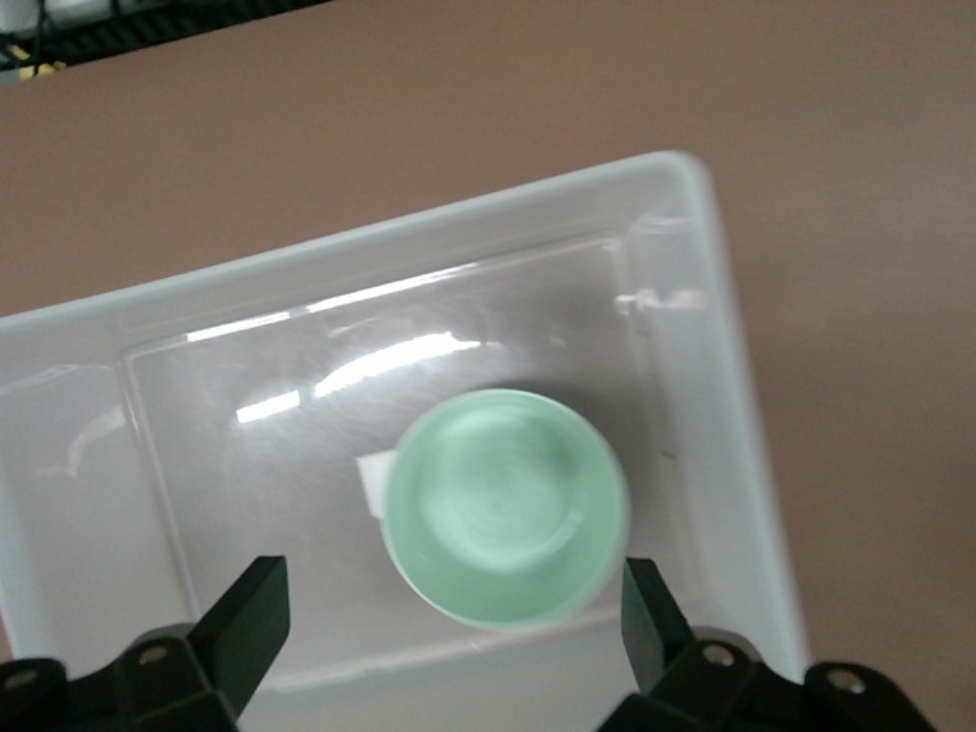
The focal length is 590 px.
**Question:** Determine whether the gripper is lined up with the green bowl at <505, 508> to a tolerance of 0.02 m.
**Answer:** no

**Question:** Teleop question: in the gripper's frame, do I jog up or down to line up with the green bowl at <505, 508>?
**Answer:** down

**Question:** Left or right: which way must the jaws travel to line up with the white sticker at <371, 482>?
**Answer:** left

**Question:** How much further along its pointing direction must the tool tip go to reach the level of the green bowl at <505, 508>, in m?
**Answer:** 0.175 m

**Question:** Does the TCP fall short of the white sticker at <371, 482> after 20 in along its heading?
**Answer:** no

